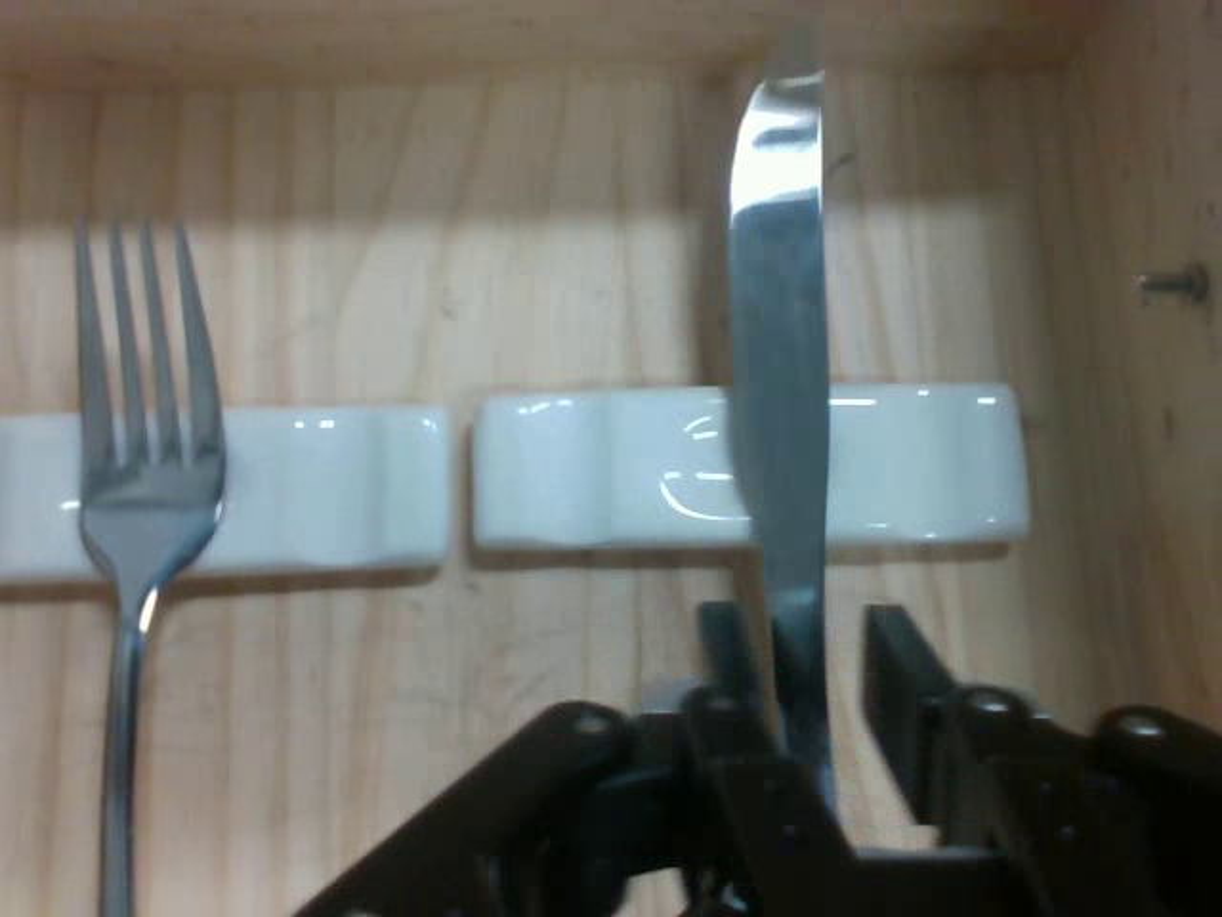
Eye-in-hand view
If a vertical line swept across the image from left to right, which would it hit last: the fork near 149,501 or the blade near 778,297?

the blade

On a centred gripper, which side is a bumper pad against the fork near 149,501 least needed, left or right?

right

